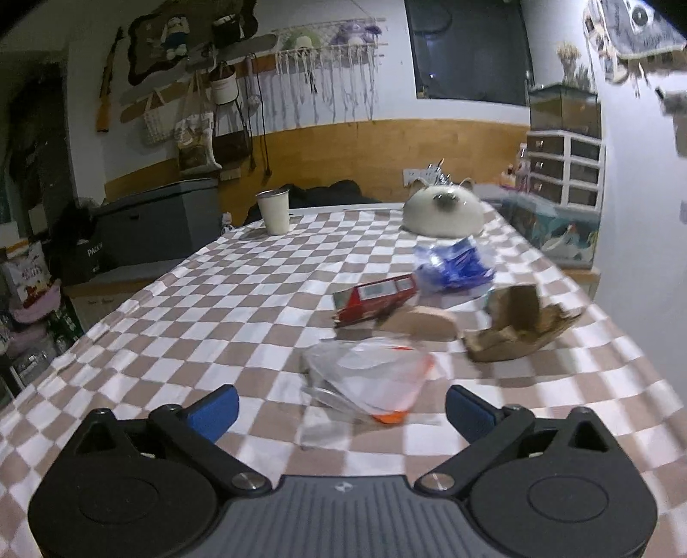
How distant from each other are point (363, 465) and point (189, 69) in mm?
2049

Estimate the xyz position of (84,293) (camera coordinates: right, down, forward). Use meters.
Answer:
(-1.509, -0.111, 1.418)

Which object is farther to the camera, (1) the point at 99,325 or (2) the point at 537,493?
(1) the point at 99,325

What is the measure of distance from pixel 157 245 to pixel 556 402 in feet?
5.624

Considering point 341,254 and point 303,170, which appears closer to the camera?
point 341,254

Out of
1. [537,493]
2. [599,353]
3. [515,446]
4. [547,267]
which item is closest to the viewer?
[537,493]

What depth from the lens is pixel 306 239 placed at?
0.680m

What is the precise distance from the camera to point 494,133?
130.4 cm

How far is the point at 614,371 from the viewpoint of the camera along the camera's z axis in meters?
0.223

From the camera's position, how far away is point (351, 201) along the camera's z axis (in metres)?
1.312

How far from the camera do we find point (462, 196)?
0.583m

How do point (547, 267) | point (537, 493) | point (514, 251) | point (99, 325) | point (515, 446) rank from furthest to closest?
point (514, 251) → point (547, 267) → point (99, 325) → point (515, 446) → point (537, 493)

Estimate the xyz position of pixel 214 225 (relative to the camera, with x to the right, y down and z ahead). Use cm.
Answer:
(-70.0, -47.8, 160.4)

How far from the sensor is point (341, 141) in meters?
1.454

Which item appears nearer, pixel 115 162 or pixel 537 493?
pixel 537 493

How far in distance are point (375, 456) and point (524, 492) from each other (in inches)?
6.26

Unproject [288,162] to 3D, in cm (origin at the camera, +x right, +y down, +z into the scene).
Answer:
(-28.7, -79.0, 153.8)

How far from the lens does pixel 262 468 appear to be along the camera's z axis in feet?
0.637

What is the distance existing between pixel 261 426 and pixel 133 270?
161.3cm

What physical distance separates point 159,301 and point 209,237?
4.025 ft

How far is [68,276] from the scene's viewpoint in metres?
1.419

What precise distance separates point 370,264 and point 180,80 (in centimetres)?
182.3

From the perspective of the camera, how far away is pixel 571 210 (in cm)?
92.8
